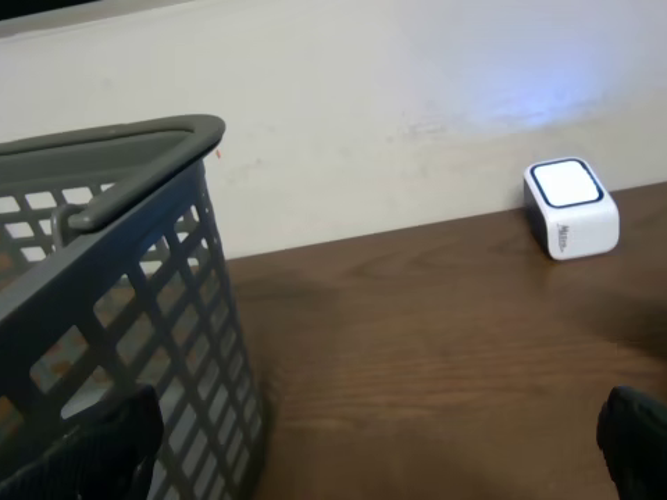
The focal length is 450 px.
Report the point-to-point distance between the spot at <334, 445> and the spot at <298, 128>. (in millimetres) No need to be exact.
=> Approximately 415 millimetres.
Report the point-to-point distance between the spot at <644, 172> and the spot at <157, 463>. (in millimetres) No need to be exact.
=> Approximately 718 millimetres.
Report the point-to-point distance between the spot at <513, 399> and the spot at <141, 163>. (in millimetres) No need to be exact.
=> Approximately 355 millimetres.
